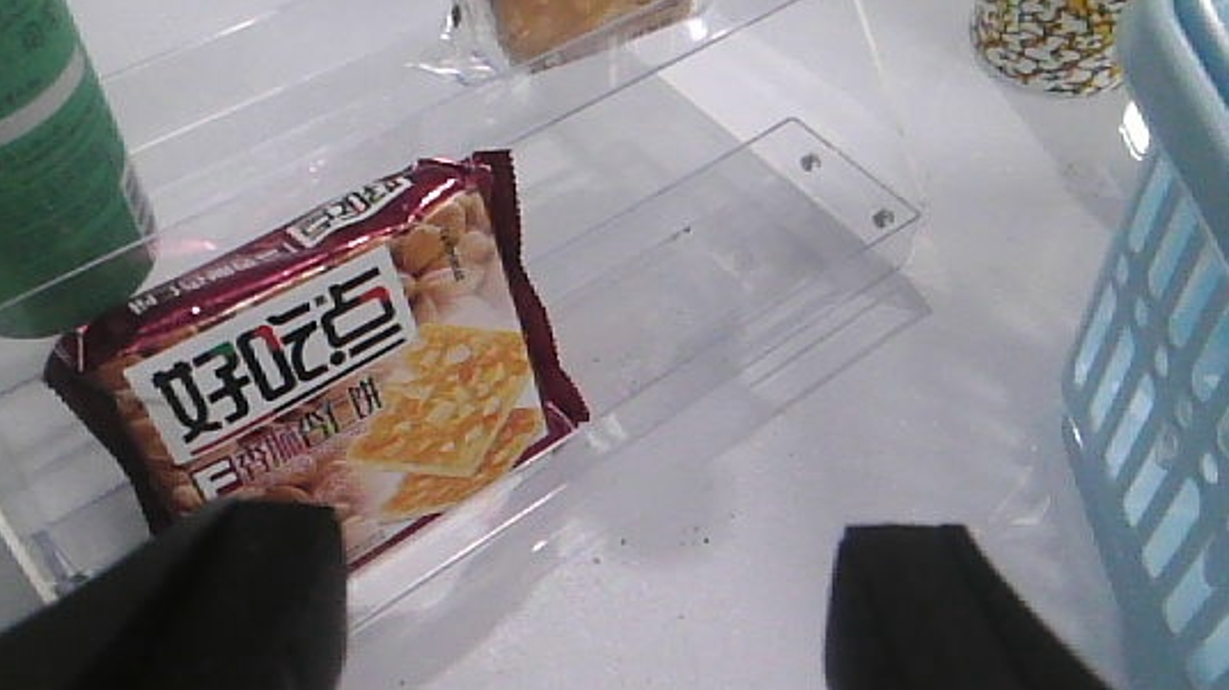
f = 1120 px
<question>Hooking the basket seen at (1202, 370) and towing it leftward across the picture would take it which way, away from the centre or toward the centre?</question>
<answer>Toward the centre</answer>
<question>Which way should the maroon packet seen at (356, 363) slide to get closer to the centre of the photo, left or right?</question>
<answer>Right</answer>
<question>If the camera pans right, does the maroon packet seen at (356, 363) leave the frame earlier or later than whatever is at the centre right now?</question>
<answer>Earlier</answer>
